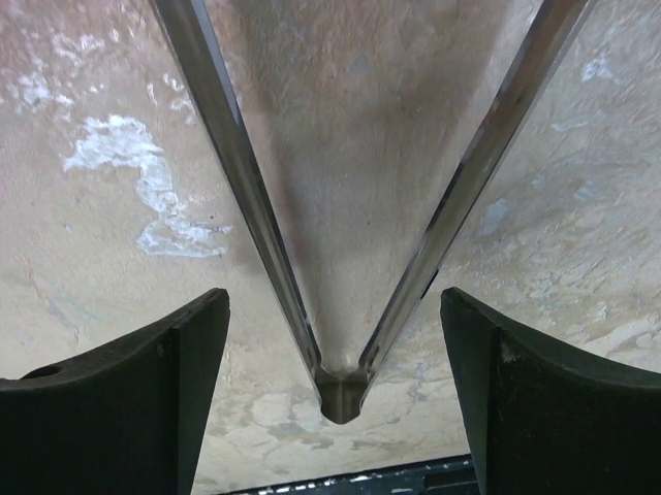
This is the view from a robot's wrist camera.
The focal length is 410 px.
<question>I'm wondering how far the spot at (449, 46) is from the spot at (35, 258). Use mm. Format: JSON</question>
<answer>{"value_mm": 165}</answer>
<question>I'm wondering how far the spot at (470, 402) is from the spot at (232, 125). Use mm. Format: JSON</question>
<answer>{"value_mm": 105}</answer>
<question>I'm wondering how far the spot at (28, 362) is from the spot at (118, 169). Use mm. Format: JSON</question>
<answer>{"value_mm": 148}</answer>
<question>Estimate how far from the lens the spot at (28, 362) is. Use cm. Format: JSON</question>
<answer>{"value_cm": 20.9}</answer>
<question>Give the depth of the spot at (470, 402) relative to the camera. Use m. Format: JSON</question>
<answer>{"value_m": 0.119}</answer>
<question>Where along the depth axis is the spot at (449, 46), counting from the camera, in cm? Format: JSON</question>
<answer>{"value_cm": 10.2}</answer>
